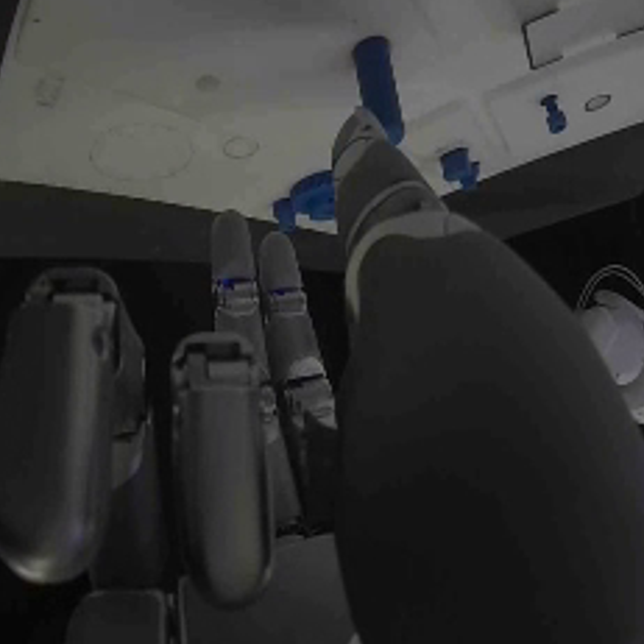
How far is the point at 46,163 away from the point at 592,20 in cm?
29.3

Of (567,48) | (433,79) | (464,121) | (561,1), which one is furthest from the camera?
(464,121)

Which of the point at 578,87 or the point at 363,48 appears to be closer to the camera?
the point at 363,48

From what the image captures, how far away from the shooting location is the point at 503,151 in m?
0.294

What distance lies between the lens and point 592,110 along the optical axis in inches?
8.77

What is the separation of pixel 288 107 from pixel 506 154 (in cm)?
22.2

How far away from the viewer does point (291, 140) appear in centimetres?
23.4

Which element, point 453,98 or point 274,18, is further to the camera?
point 453,98

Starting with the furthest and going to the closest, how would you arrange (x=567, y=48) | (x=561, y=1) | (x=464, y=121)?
(x=464, y=121) → (x=567, y=48) → (x=561, y=1)

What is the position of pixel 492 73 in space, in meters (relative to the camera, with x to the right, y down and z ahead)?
(0.098, -0.119, 0.188)

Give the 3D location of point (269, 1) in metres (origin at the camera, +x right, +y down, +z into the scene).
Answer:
(-0.021, -0.090, 0.114)

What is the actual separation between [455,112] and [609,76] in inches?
4.38

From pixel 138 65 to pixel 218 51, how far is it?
3.3 cm

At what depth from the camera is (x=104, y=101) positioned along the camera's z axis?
6.07 inches

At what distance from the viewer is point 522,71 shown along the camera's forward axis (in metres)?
0.187

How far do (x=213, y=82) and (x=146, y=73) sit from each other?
0.029 metres

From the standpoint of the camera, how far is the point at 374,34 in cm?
13.9

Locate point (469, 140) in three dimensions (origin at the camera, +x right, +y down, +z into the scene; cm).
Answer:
(11.3, -11.4, 26.3)

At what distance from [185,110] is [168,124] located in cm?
3.4

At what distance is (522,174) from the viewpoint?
369 mm

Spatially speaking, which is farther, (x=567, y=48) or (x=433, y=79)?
(x=433, y=79)

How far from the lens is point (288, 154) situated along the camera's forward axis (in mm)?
251

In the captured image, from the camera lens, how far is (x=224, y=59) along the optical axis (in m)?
0.137
